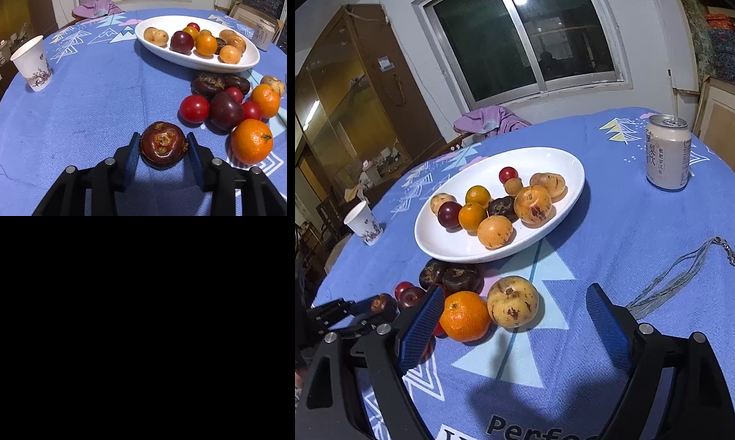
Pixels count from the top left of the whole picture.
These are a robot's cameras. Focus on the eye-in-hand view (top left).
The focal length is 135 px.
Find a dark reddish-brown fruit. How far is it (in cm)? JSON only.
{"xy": [163, 144], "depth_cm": 10.1}
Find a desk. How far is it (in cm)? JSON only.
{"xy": [88, 101], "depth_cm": 15.6}
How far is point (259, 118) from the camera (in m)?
0.126
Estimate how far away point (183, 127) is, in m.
0.140
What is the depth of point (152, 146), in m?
0.101
